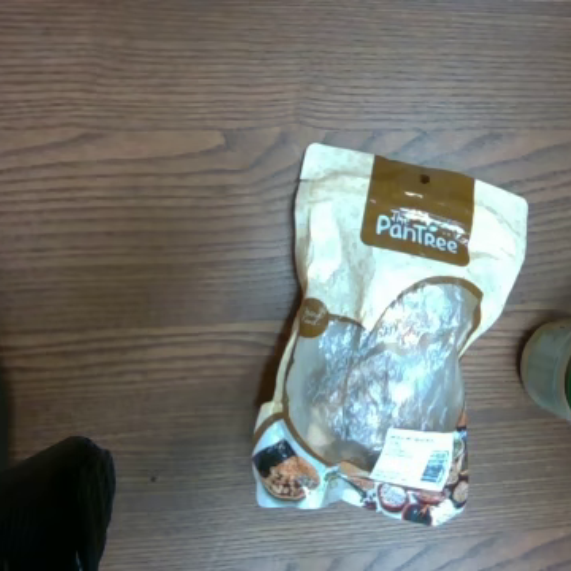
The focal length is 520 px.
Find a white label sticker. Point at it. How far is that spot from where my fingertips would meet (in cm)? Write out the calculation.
Where the fingertips would meet: pixel (348, 469), depth ≈ 9.5 cm
White label sticker: pixel (416, 459), depth ≈ 31.3 cm
Ahead = object depth − fingertip depth = 31.3 − 9.5 = 21.8 cm
Right of the fingertips ≈ 3.9 cm
Down from the fingertips ≈ 7.1 cm
Straight-line distance = √(ahead² + right² + down²) = √(21.8² + 3.9² + 7.1²) = 23.3 cm
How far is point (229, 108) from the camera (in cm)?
32.7
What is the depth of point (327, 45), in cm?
33.6
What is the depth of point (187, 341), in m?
0.327
